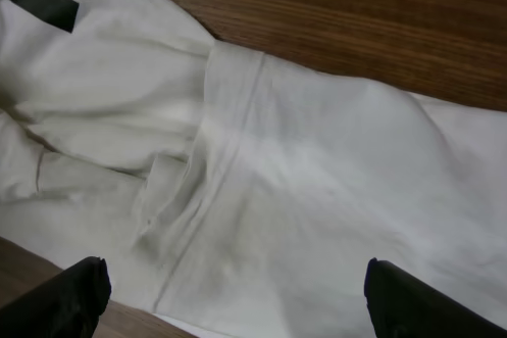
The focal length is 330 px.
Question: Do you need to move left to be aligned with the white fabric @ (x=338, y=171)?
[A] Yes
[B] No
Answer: B

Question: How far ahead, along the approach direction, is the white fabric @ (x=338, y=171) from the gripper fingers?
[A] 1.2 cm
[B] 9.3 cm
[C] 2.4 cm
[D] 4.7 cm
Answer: B

